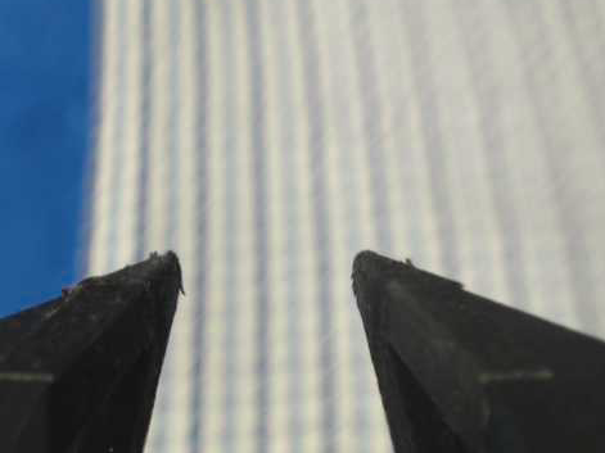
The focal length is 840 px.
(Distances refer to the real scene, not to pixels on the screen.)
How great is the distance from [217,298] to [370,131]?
115 mm

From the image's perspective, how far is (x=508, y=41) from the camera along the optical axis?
1.446 ft

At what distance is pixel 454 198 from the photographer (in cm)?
40.3

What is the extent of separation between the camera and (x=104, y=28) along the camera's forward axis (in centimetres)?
45.2

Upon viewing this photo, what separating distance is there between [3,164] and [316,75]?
0.169 m

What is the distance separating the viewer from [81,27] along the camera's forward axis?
0.458m

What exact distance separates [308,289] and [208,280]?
4.7 cm

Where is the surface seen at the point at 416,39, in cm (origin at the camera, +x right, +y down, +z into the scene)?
(6.0, -9.9, 44.3)

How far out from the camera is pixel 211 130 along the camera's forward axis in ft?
1.380

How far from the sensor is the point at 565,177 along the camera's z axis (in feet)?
1.332

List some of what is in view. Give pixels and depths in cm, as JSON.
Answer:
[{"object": "towel", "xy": [371, 116], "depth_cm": 42.3}]

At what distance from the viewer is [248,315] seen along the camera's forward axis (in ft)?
1.243

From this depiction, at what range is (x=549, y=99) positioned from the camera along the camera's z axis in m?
0.425

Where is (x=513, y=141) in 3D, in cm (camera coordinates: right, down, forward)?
(10.3, -4.2, 41.5)

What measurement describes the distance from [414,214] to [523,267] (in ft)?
0.182
